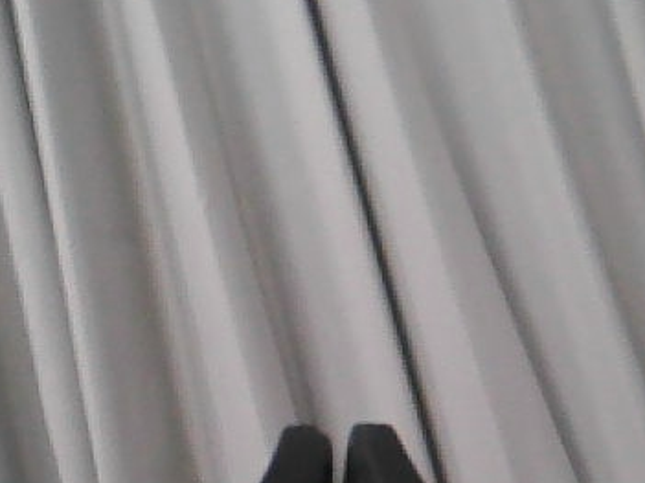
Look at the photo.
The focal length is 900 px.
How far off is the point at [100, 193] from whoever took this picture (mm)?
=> 717mm
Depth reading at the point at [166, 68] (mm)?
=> 700mm
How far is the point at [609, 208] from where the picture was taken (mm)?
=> 771mm
